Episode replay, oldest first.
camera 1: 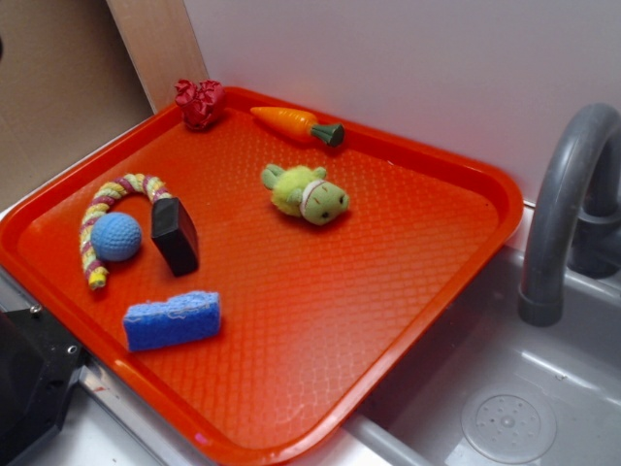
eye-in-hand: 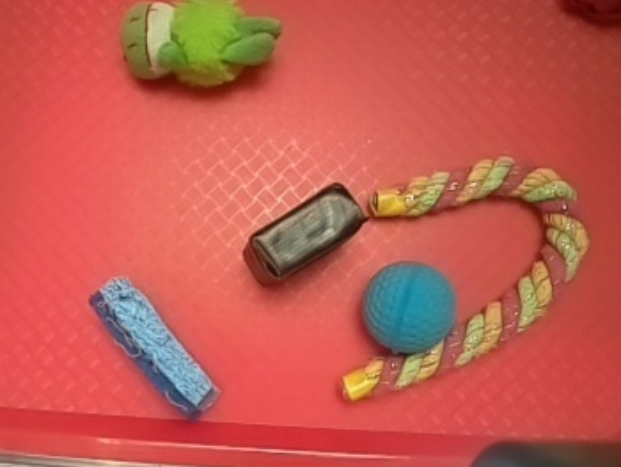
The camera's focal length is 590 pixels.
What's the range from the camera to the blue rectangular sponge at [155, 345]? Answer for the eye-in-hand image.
25.0 cm

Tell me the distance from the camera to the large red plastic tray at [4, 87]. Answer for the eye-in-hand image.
28.9 cm

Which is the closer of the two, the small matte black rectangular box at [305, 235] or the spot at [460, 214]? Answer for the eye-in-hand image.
the small matte black rectangular box at [305, 235]

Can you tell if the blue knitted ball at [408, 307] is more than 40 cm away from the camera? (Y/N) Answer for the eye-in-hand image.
N

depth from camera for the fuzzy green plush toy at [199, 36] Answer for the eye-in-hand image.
27.0 cm

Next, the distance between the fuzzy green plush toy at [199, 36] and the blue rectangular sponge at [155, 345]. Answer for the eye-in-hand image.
14.1 cm

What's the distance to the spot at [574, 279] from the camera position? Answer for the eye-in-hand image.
30.2 cm

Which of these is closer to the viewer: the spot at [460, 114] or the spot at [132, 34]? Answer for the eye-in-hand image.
the spot at [132, 34]

